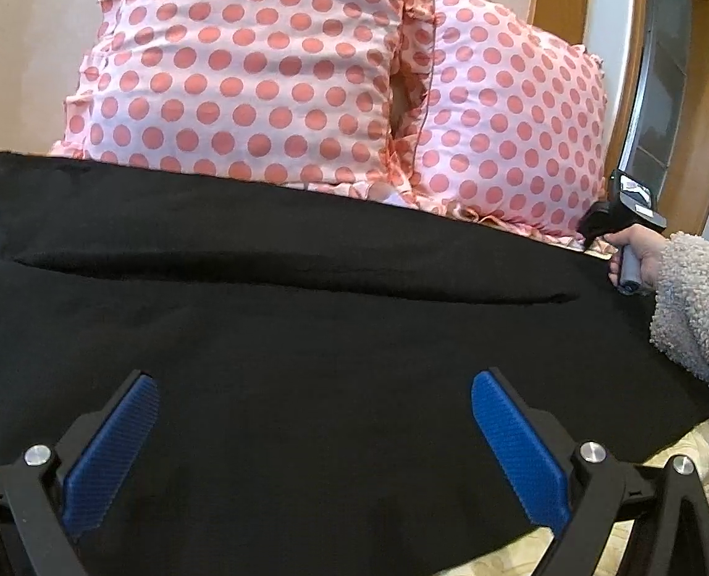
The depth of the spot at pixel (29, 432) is 3.8 inches.
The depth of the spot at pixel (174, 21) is 13.9 inches.
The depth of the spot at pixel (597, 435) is 7.2 inches.
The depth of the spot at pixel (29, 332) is 5.4 inches.
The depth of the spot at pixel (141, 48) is 13.9 inches.
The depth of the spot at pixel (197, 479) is 4.6 inches.
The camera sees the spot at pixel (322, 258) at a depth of 10.2 inches.
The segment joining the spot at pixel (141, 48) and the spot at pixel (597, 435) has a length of 23.4 inches.
